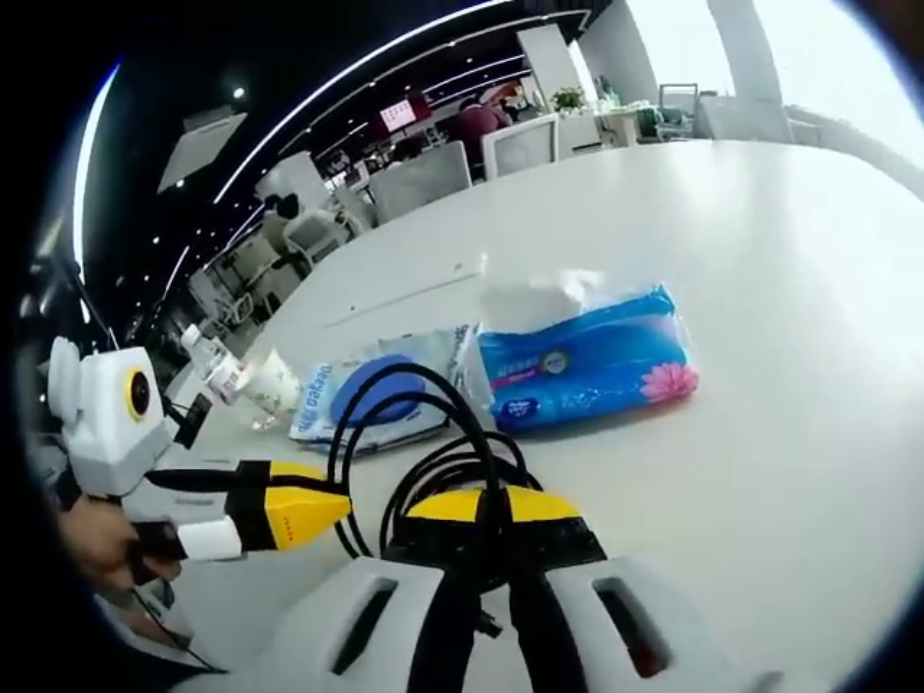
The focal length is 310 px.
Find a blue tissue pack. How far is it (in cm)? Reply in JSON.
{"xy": [611, 360], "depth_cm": 18.7}
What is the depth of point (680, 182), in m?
0.414
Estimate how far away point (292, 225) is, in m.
2.540
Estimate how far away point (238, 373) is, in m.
0.300
